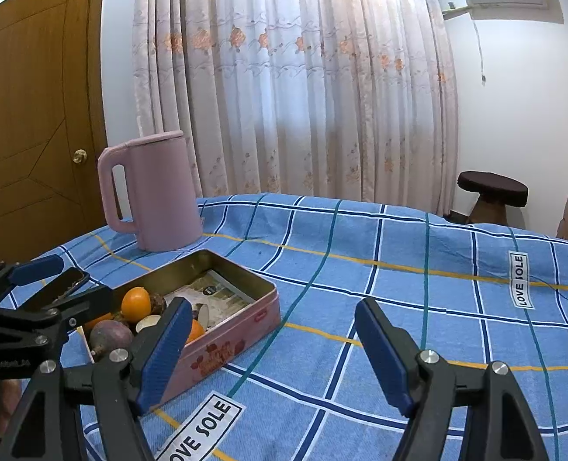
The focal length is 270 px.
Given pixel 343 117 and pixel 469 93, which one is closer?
pixel 343 117

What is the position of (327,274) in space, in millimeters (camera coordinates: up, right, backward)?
(-61, 60, -364)

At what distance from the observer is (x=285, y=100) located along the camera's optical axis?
1185 mm

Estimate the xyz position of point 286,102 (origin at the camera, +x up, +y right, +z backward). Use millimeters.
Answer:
(614, 16, -1188)

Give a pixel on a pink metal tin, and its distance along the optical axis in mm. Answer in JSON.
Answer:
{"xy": [226, 349], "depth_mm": 228}

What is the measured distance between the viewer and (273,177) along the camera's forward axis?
49.78 inches

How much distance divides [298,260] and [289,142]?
98.9 centimetres

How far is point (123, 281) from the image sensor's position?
0.359 meters

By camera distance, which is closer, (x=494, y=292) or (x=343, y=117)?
(x=494, y=292)

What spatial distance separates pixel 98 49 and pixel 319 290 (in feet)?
4.085

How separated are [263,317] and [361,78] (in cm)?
147.1

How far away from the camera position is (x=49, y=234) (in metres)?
0.779

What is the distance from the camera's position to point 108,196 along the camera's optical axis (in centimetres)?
39.1

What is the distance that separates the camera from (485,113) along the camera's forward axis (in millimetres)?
1678

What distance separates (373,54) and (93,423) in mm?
1815

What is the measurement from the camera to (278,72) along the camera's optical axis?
44.32 inches

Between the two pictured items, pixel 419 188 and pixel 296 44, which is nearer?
pixel 296 44

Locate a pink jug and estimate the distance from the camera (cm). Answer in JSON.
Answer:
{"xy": [154, 191], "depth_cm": 42.9}

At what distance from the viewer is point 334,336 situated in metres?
0.257
